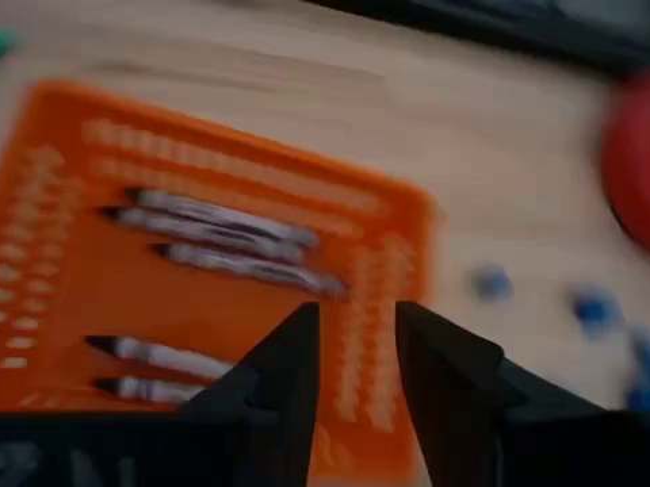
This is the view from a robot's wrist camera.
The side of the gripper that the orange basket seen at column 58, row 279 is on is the left.
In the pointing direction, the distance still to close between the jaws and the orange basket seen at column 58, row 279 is 6 cm.
